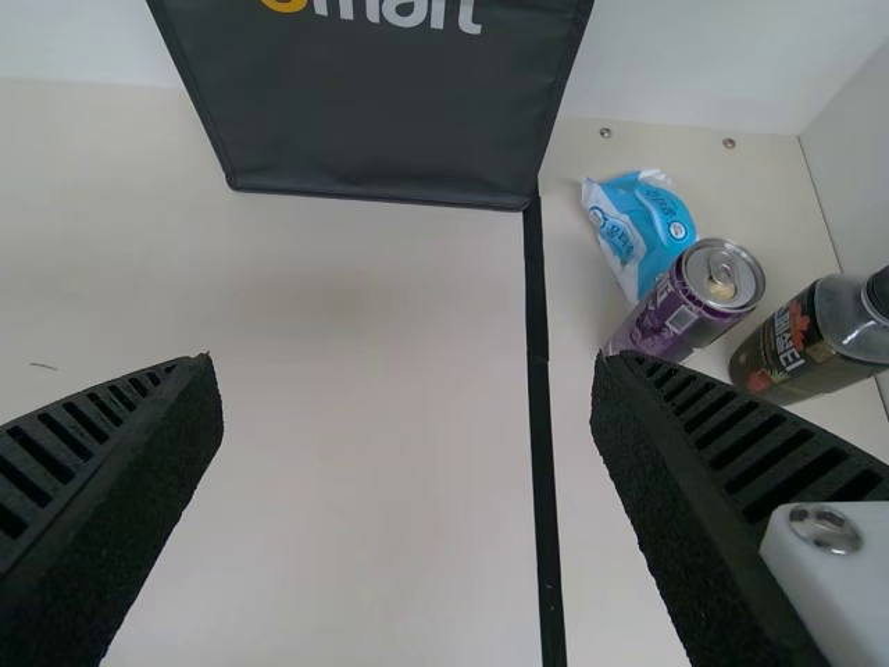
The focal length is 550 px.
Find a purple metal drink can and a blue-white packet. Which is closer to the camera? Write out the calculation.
Purple metal drink can: pixel (711, 288), depth: about 33.9 cm
Blue-white packet: pixel (643, 223), depth: about 47.0 cm
Comparison: 33.9 < 47.0
Closer to the camera: purple metal drink can
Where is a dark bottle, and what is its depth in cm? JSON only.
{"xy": [823, 343], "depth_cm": 36.9}
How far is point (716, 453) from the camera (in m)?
0.080
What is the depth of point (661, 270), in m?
0.460
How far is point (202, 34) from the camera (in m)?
0.377
